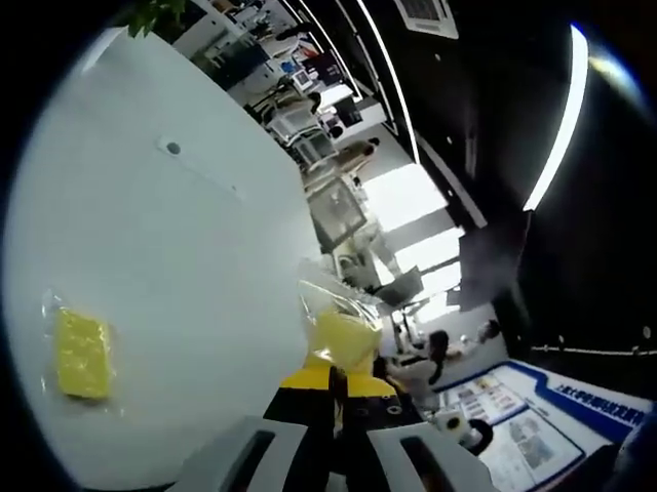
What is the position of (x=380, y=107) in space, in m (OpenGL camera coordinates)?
(0.984, 3.810, -4.158)

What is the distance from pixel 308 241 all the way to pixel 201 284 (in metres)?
0.52

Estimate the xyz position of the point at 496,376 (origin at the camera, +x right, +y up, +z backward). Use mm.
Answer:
(2425, -1727, -2376)

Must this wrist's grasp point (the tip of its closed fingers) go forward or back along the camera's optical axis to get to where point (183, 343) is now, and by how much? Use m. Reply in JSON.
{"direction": "forward", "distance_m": 0.114}

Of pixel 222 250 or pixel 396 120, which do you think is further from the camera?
pixel 396 120

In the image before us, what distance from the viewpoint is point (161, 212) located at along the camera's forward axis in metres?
0.27

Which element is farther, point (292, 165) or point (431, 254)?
point (431, 254)

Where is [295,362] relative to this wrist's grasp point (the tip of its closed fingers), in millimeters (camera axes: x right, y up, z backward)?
(-99, -173, -334)

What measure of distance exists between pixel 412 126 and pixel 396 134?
3.821 feet

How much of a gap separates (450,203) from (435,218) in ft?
1.59

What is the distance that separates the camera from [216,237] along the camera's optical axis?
1.245ft

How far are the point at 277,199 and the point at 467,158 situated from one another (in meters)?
3.20

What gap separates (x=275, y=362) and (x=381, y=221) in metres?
4.21

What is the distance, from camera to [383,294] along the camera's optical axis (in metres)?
0.91

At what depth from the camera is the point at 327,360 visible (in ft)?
0.37

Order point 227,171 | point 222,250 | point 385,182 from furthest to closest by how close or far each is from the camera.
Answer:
1. point 385,182
2. point 227,171
3. point 222,250

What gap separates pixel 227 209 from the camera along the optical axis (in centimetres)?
43.6

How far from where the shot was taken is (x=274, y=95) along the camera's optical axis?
88.16 inches

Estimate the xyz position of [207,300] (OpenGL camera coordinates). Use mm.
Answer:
(-220, -60, -313)

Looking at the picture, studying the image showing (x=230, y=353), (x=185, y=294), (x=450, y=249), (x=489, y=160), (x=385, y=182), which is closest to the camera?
(x=185, y=294)

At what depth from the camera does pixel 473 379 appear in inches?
106.53

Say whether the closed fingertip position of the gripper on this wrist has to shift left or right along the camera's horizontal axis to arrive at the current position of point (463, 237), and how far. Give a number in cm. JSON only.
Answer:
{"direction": "right", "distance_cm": 41.0}

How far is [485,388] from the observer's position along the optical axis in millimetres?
2189

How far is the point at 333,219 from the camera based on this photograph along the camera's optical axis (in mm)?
1463

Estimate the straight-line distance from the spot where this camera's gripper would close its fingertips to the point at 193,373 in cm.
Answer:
25.6

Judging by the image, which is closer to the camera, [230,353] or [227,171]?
[230,353]

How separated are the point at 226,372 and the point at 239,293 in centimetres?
15.9
